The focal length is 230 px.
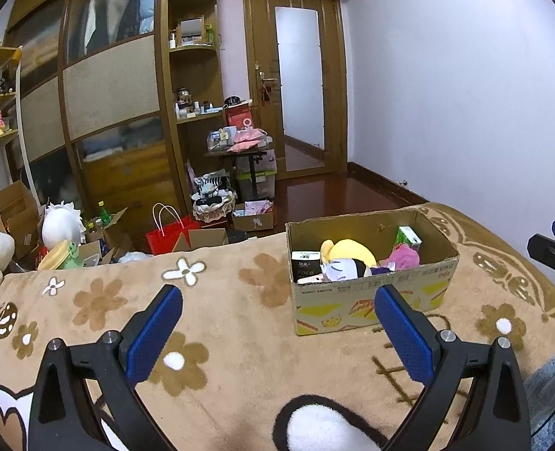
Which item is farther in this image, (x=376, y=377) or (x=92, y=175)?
(x=92, y=175)

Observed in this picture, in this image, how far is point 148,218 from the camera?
136.8 centimetres

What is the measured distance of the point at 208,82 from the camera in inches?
49.63

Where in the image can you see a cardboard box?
(369, 306)

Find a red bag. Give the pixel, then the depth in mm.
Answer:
[171, 234], 888 mm

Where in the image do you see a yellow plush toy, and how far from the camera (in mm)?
[348, 251], 359 mm

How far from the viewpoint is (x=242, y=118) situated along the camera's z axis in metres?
1.61

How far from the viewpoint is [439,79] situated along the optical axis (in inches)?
37.72

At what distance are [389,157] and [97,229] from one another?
208.3cm

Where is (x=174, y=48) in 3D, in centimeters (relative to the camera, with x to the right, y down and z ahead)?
(-56.4, -95.5, 90.1)

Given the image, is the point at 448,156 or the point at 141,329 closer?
the point at 141,329

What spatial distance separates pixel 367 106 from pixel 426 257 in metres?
1.87

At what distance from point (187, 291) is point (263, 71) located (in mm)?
1846

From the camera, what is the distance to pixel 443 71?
35.23 inches

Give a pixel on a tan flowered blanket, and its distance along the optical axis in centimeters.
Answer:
[222,313], 35.6 centimeters

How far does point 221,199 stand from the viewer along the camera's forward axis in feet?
4.34

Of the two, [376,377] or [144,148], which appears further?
[144,148]

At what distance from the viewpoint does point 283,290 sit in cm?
39.1

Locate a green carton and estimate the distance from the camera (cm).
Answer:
[409, 238], 34.6 cm

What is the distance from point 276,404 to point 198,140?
1.51 metres

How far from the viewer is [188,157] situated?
4.702ft

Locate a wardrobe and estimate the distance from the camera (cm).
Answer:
[112,98], 91.6 cm

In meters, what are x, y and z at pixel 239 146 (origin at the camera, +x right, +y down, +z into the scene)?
(-0.198, -0.407, 1.140)
